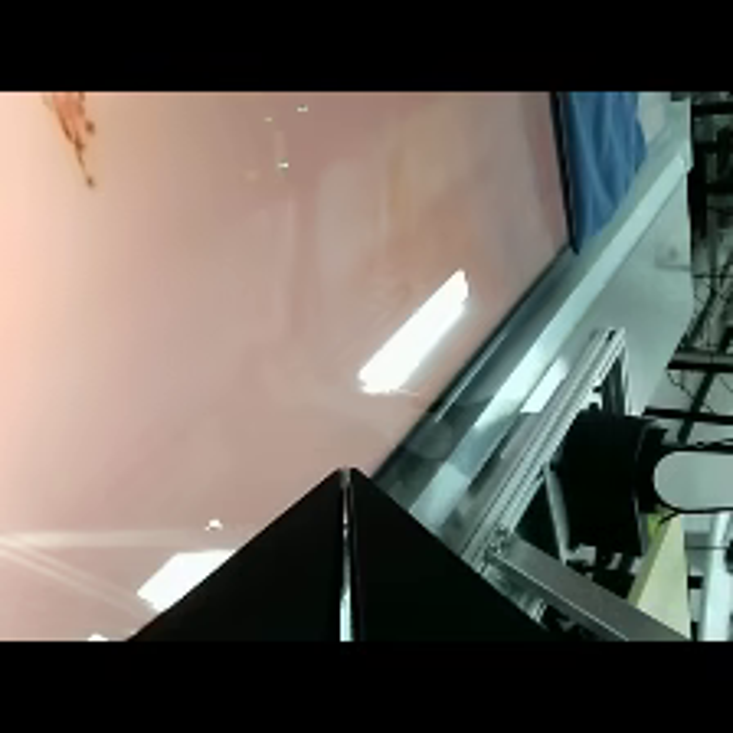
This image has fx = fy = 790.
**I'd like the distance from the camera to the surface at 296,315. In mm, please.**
The camera is 469mm from the surface at 296,315.

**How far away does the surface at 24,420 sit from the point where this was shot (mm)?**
Around 334mm.

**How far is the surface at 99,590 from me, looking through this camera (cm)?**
Its depth is about 37.8cm.

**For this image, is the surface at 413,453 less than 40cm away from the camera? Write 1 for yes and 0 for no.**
0

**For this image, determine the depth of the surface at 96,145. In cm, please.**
About 34.4cm.

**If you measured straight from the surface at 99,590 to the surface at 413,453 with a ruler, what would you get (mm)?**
About 297mm apart.

